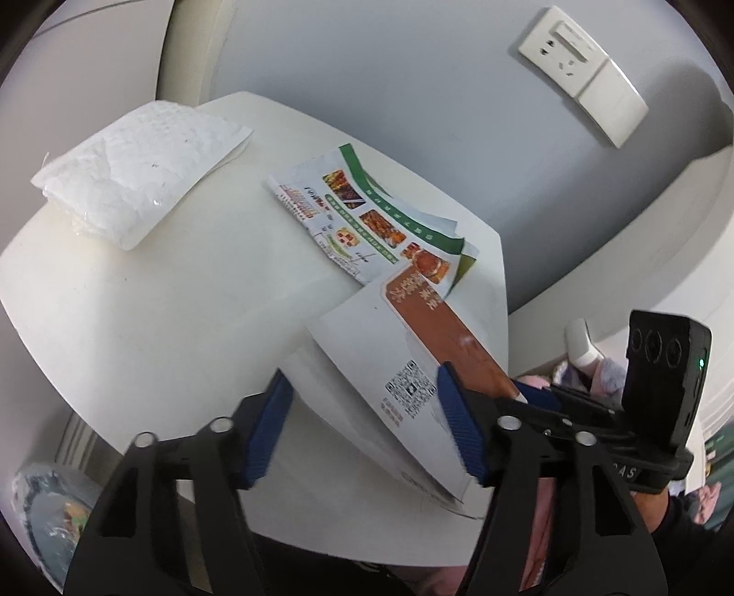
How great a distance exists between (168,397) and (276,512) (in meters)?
0.063

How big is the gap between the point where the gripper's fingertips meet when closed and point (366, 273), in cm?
6.4

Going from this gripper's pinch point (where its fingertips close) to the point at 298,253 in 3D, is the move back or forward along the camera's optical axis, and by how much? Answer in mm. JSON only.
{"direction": "forward", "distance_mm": 27}

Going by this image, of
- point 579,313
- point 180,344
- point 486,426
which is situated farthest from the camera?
point 579,313

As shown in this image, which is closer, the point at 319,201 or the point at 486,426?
the point at 486,426

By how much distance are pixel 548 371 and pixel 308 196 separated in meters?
0.364

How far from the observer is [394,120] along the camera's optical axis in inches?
10.88

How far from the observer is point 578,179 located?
0.256 m

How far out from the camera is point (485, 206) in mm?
330

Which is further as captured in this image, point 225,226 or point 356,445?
point 225,226

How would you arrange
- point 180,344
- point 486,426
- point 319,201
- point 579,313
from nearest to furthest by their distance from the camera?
point 486,426, point 180,344, point 319,201, point 579,313

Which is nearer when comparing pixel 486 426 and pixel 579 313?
pixel 486 426

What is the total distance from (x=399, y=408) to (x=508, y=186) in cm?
31.2

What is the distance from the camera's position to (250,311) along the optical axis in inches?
5.01

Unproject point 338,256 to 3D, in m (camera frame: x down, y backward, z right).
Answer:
(-0.027, -0.165, -0.013)

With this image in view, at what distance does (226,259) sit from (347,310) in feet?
0.225

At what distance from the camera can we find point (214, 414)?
9.7 centimetres

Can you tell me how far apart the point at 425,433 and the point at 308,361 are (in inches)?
2.53

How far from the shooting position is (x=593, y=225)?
290 millimetres

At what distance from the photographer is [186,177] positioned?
5.23 inches

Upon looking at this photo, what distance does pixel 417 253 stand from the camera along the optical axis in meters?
0.194

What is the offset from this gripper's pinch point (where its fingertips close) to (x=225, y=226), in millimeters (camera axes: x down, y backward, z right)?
(-78, -14, -77)

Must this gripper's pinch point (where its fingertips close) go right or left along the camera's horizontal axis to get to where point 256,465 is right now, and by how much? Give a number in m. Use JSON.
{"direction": "left", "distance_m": 0.030}

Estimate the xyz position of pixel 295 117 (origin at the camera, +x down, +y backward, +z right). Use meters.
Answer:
(-0.200, -0.253, -0.070)

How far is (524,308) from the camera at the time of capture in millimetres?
424

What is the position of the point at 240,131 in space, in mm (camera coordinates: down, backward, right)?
(-133, -176, -93)

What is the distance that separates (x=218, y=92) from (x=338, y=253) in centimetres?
32.0
